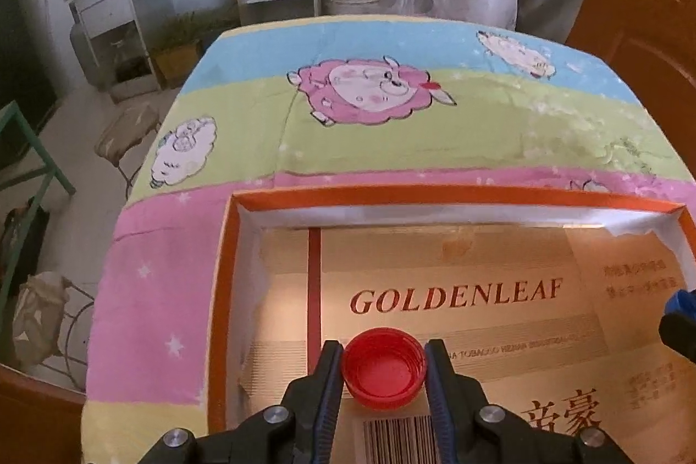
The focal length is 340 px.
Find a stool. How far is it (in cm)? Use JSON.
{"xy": [125, 137], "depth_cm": 73.2}
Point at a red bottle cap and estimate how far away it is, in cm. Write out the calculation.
Location: (385, 369)
Endpoints: (383, 327), (383, 410)
Apparent span = 410 − 327 = 83 px
True span ≈ 2.9 cm
Depth = focal length × true span ÷ apparent span = 340 × 2.9 ÷ 83 = 11.9 cm
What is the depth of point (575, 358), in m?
0.15
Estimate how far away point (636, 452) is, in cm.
12.4
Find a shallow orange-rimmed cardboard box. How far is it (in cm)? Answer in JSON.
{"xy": [444, 196], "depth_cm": 16.1}
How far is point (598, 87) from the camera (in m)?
0.31
